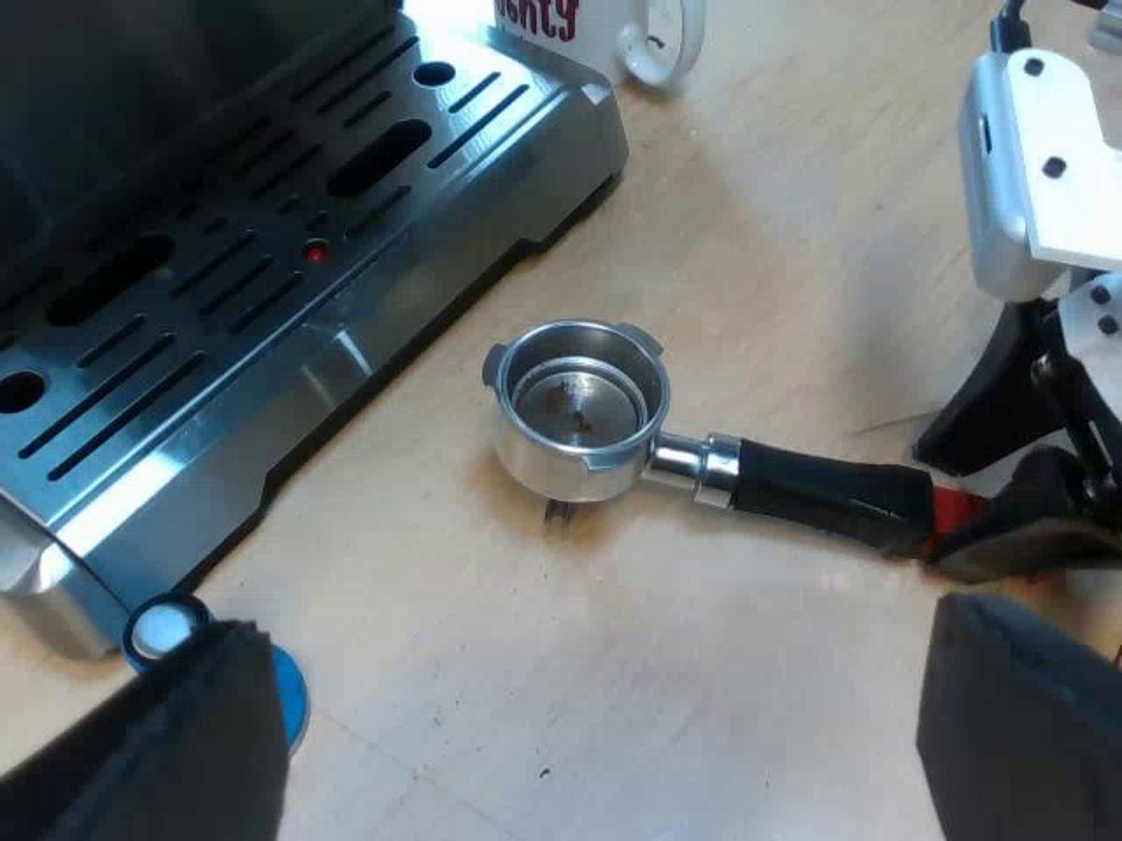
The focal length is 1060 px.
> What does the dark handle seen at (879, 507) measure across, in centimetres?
2.6 cm
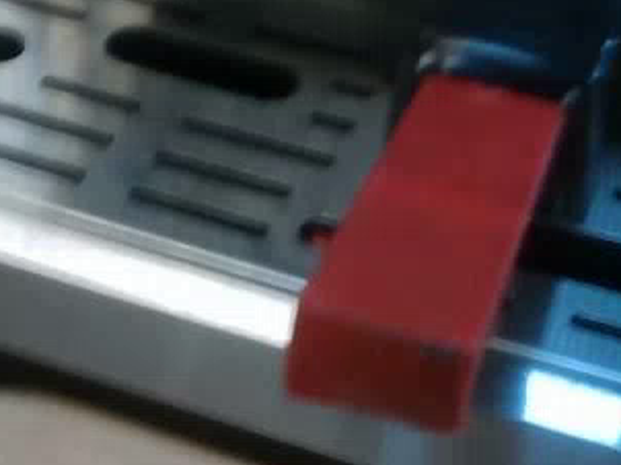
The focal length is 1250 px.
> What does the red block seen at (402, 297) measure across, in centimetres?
2.1 cm
